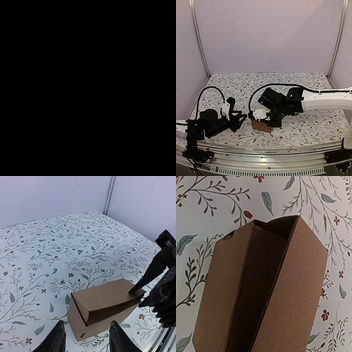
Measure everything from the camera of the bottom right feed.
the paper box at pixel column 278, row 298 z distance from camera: 9.4 cm
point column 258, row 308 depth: 10.4 cm
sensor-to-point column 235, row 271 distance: 11.6 cm
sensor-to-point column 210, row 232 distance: 19.5 cm
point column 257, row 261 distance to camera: 10.7 cm
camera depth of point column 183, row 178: 18.1 cm
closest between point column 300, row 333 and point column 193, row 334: Point column 300, row 333
